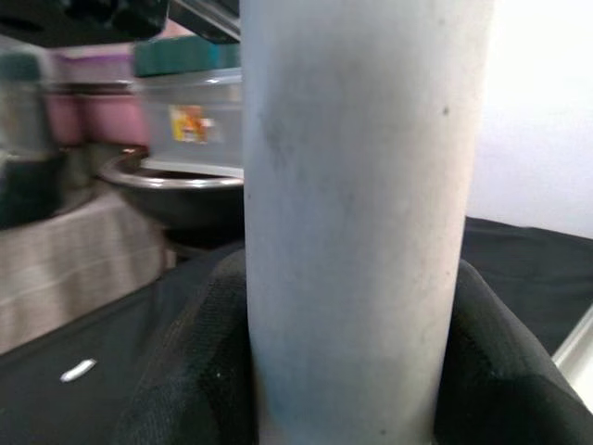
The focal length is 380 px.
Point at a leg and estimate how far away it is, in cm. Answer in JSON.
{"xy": [357, 214], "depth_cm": 5.1}
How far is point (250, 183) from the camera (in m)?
0.058
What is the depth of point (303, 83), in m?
0.050
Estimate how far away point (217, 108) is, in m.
0.540
